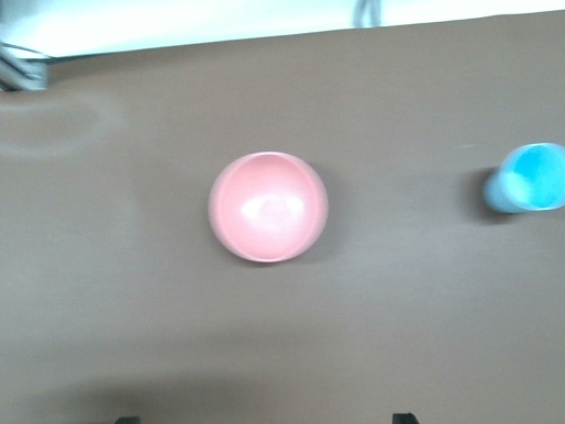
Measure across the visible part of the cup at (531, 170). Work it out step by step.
True span ~ 8.3 cm
Edges: (529, 144), (535, 210)
Span in pixels = sqrt((535 - 529)**2 + (210 - 144)**2) = 66 px
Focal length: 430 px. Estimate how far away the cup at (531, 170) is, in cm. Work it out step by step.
Distance from the camera = focal length * true span / span in pixels = 430 * 8.3 / 66 = 54.1 cm
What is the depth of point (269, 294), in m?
0.568
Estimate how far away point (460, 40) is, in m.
0.564
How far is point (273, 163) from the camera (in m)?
0.539
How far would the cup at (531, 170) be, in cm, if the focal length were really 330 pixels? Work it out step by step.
Distance from the camera = focal length * true span / span in pixels = 330 * 8.3 / 66 = 41.5 cm
